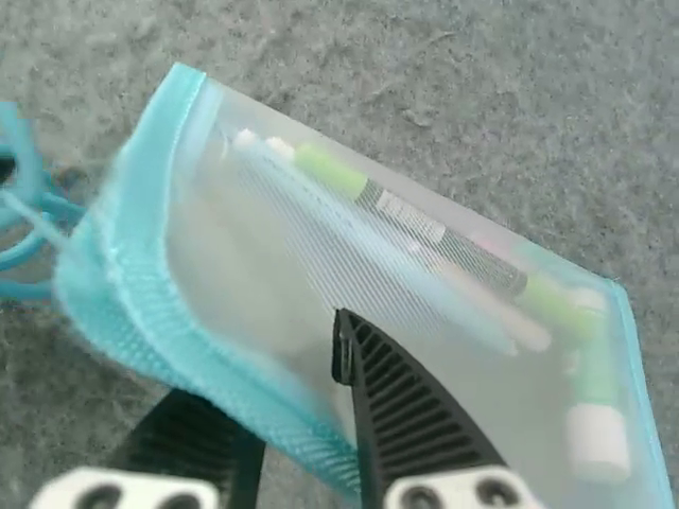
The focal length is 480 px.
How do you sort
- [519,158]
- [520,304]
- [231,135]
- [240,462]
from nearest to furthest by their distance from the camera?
[240,462] → [231,135] → [520,304] → [519,158]

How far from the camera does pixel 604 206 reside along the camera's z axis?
0.263 metres

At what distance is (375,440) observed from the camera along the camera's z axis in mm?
89

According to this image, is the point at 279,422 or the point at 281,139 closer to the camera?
the point at 279,422

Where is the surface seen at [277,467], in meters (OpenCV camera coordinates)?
(-0.029, 0.084, 0.190)

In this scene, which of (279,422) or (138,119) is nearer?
(279,422)

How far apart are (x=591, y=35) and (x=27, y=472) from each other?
14.01 inches

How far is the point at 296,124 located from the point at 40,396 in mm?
143

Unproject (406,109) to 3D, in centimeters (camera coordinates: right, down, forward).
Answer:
(2.9, -7.4, 24.3)

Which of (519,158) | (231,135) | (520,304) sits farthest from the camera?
(519,158)

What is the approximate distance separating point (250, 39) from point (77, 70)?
7.7 centimetres

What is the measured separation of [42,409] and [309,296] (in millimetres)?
104

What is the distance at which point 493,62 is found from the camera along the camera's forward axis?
26.5 centimetres

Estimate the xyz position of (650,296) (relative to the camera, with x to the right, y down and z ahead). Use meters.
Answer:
(0.161, 0.022, 0.257)

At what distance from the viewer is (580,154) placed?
0.876 ft

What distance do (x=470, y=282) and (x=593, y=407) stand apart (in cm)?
8.0

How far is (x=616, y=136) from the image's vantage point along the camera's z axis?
0.277 m

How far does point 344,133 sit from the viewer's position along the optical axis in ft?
0.758

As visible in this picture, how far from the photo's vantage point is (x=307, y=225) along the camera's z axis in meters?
0.190

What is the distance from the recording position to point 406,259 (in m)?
0.202

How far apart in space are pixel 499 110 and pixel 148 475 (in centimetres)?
24.3

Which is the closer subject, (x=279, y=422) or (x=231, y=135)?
(x=279, y=422)

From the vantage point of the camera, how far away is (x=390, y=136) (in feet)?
0.779
